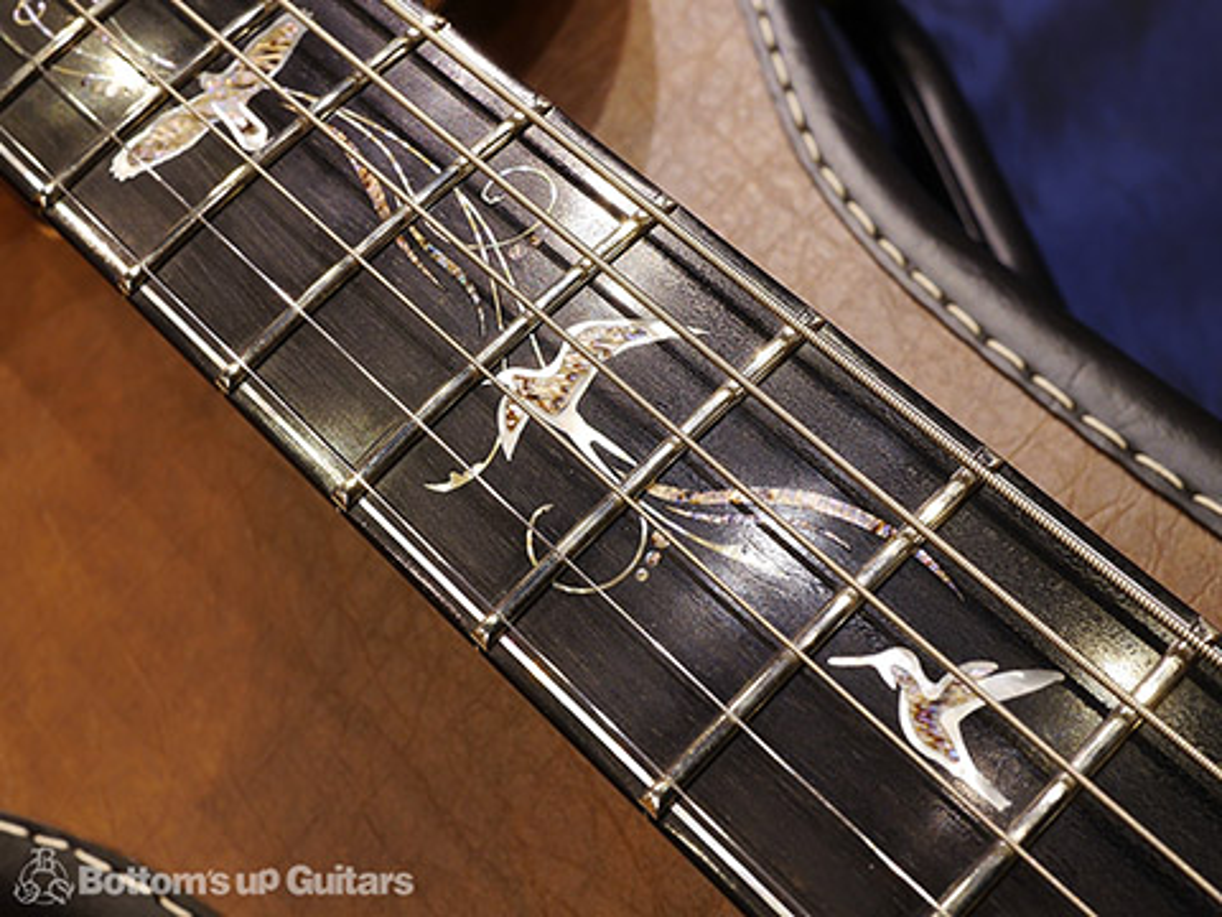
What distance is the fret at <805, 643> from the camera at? ~0.201 m
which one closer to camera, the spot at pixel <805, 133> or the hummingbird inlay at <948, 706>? The hummingbird inlay at <948, 706>
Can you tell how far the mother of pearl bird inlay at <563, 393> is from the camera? ~0.218 m
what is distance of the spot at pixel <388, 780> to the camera ~0.251 m
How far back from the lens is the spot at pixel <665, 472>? ~0.212 m
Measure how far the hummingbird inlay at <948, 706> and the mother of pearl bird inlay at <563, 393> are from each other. ~0.054 m
